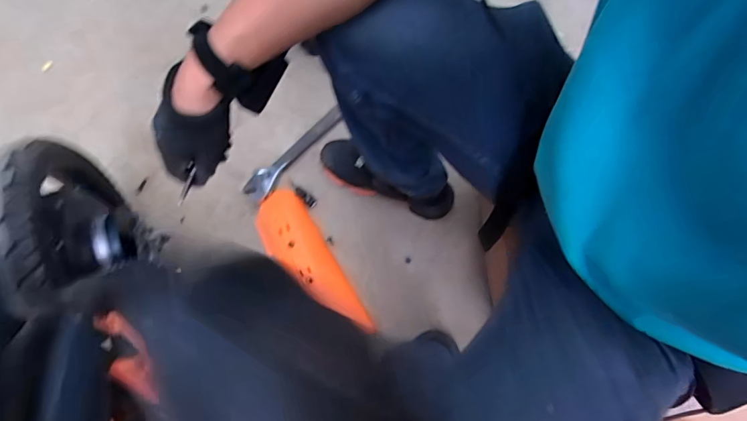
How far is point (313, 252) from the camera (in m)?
0.734
